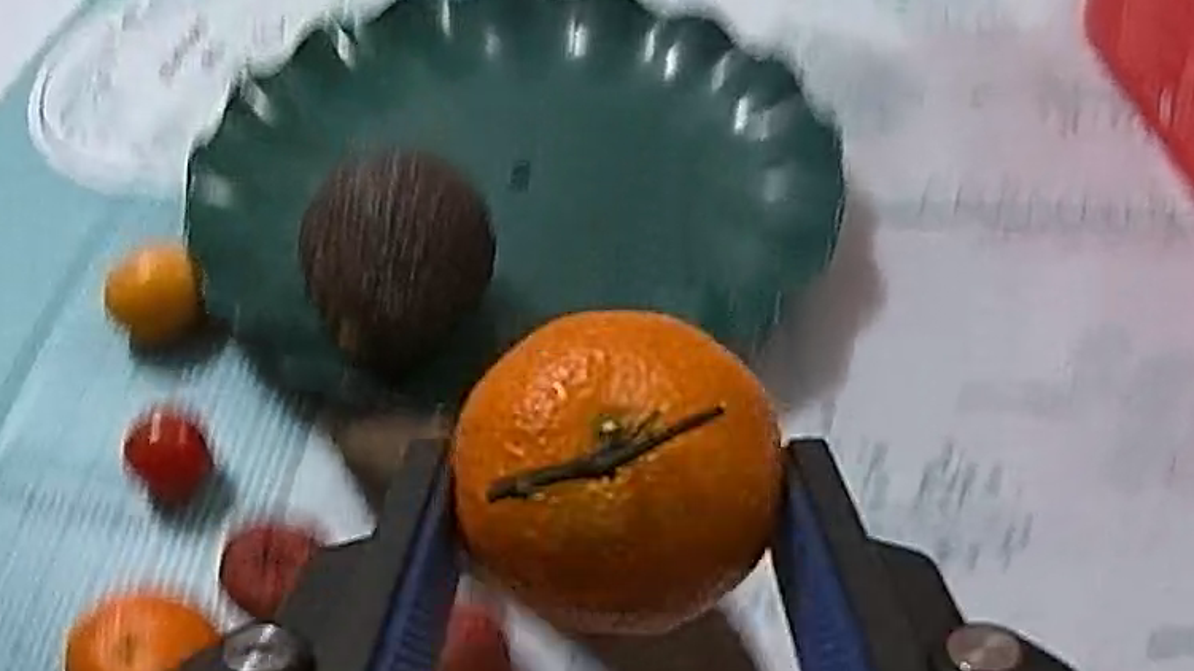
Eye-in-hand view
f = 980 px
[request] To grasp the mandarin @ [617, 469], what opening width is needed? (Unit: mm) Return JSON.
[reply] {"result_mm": 36}
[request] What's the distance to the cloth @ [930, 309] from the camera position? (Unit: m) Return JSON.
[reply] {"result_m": 0.330}
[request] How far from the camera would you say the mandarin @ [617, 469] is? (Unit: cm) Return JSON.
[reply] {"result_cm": 9.8}
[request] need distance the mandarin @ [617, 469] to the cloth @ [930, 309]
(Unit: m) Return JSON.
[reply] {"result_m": 0.258}
